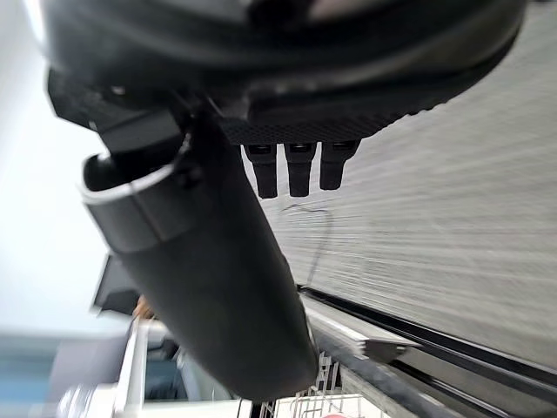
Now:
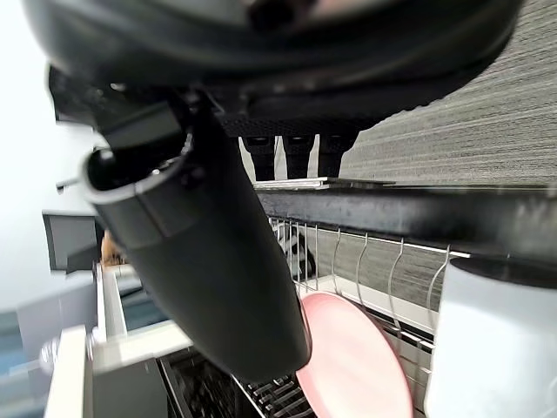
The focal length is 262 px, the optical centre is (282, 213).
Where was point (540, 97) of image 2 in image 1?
out of view
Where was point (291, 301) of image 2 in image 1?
on the gripper
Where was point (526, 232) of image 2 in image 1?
out of view
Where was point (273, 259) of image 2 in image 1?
on the gripper
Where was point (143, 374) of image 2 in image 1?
out of view
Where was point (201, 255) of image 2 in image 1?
on the gripper
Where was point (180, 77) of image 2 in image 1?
on the gripper
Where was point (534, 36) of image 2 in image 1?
out of view
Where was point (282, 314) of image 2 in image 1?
on the gripper
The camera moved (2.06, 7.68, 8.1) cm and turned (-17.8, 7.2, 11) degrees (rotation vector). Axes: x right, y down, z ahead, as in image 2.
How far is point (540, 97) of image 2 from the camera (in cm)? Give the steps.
Same point in image 1: out of view, so can't triangulate
Estimated depth ≈ 47.3 cm
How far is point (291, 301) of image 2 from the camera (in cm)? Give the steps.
Same point in image 1: it moves with the camera, so can't triangulate
Estimated depth ≈ 7.9 cm
